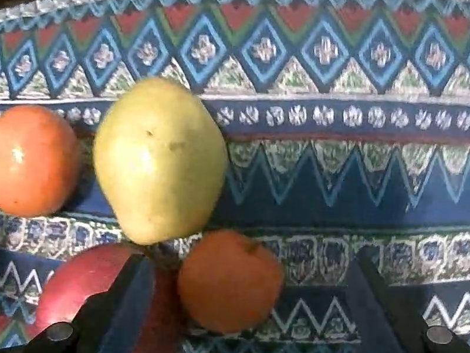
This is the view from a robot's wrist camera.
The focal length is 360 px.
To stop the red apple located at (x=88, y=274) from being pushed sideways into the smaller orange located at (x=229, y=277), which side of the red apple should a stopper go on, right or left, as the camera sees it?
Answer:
right
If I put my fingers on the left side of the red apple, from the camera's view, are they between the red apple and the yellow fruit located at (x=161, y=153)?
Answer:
no
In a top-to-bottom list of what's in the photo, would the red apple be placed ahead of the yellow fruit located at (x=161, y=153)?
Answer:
no
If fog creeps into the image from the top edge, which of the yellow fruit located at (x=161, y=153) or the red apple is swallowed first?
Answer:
the yellow fruit
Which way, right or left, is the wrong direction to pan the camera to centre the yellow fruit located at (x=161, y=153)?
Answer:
right
